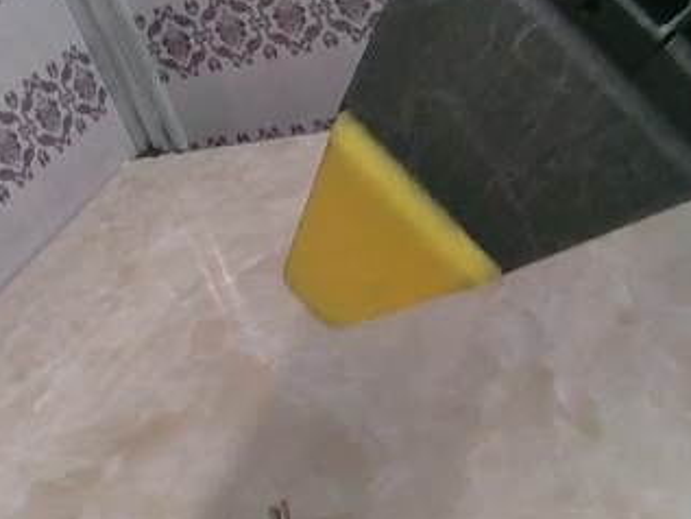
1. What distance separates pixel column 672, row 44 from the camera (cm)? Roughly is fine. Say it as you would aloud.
thirteen centimetres
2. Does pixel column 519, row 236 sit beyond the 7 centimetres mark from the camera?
yes
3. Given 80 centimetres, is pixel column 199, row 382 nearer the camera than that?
yes
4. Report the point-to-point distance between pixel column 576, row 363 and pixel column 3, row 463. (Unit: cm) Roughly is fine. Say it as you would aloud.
thirty centimetres
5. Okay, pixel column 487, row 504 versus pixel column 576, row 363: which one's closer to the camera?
pixel column 487, row 504
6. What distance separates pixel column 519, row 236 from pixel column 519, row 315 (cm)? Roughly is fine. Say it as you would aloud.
thirty centimetres
